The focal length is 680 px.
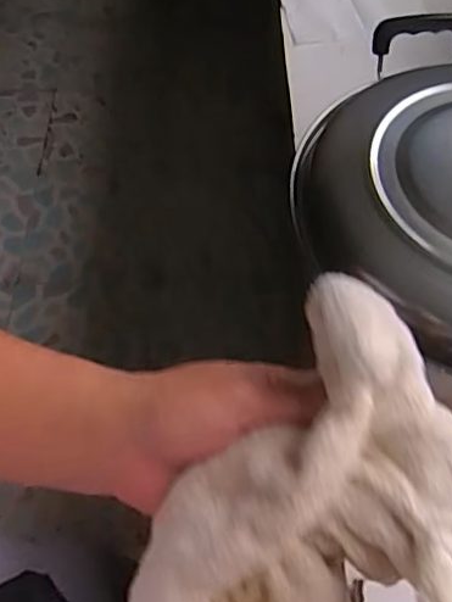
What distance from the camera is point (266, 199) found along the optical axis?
1.820 m

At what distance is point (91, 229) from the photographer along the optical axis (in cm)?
159.8

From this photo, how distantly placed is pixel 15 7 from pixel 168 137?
0.633 m

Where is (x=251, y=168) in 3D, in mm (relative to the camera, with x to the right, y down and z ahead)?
(72, -375, 1863)

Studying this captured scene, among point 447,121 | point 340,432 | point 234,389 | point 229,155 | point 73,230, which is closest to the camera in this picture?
point 340,432

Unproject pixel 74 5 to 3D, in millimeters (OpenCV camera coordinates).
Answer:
(-471, -920, 2009)

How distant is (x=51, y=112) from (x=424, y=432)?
65.73 inches

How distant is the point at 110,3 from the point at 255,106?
0.582 meters

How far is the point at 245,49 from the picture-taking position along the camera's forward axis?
6.288 feet

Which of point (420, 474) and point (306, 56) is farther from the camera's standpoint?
point (306, 56)

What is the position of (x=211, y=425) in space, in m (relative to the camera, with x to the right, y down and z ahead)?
(-0.006, 0.051, 0.312)

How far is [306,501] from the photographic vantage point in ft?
0.915

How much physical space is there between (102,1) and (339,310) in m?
2.008

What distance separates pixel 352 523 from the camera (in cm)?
30.0

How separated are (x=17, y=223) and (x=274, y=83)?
2.695ft

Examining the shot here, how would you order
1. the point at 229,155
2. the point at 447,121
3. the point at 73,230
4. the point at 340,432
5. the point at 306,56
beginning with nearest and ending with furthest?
the point at 340,432, the point at 447,121, the point at 306,56, the point at 73,230, the point at 229,155

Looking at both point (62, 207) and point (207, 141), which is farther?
point (207, 141)

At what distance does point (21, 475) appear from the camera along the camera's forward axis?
342mm

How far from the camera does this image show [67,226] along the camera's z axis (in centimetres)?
157.7

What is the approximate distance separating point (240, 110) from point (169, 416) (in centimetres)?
169.7

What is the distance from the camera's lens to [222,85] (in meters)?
1.909

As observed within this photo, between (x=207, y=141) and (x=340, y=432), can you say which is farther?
(x=207, y=141)

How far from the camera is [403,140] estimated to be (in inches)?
18.87
